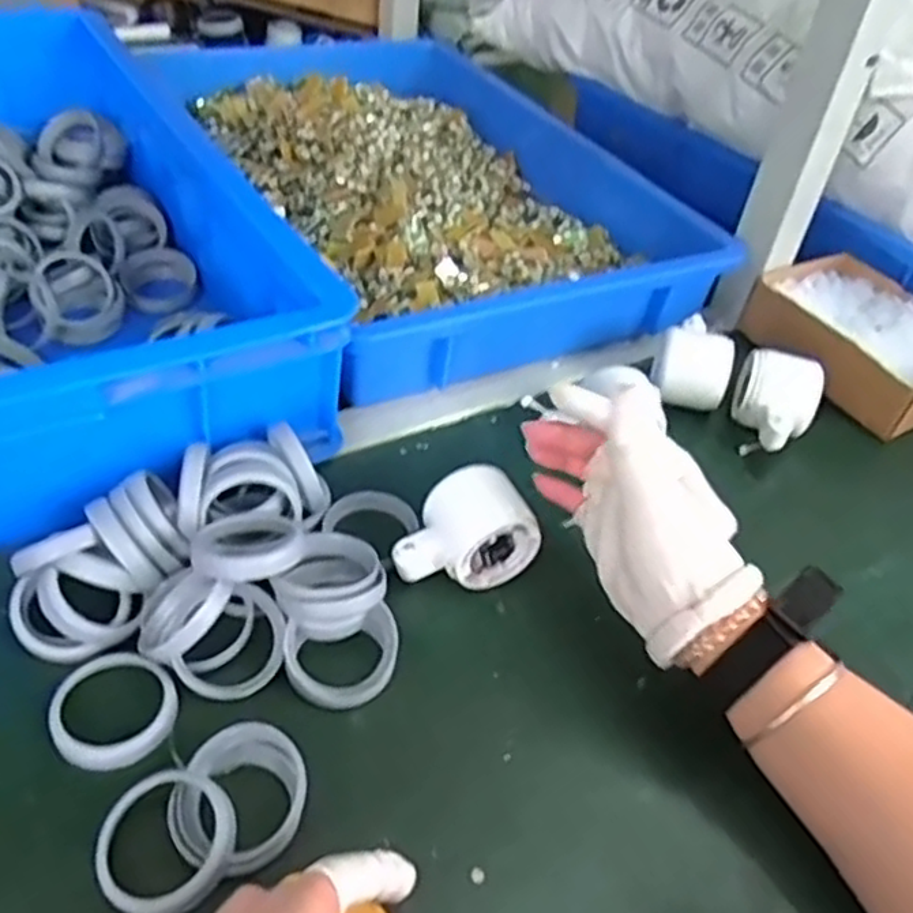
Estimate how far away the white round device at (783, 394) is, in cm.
61.7
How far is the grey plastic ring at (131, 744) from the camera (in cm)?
41.5
